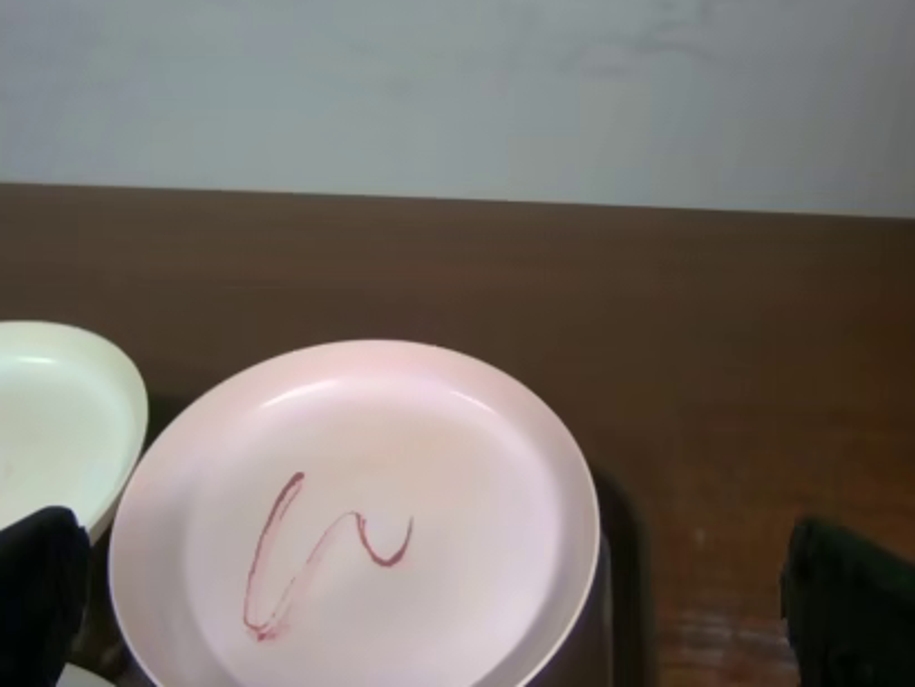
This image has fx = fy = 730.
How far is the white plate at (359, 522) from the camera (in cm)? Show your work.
True span ≈ 18.1 cm
Edge pixels: (119, 514), (596, 514)
Span in pixels = 596 − 119 = 477 px
Depth = focal length × true span ÷ span in pixels = 730 × 18.1 ÷ 477 = 27.7 cm
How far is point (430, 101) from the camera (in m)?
0.543
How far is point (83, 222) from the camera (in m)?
0.569
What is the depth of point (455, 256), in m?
0.513
